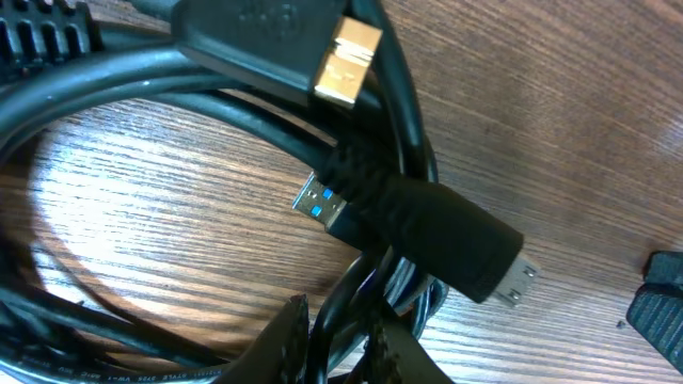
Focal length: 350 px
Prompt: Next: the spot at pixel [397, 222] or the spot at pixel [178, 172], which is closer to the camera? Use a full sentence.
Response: Looking at the spot at pixel [397, 222] and the spot at pixel [178, 172], the camera sits closer to the spot at pixel [397, 222].

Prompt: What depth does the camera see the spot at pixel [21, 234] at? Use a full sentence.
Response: The camera is separated from the spot at pixel [21, 234] by 9.0 centimetres.

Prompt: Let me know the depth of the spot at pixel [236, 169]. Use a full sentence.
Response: Measured from the camera, the spot at pixel [236, 169] is 9.5 centimetres away.

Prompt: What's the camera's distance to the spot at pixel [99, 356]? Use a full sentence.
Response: In this image, the depth of the spot at pixel [99, 356] is roughly 10.7 centimetres.

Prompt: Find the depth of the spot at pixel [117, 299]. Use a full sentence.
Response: Looking through the camera, the spot at pixel [117, 299] is about 10.4 centimetres away.

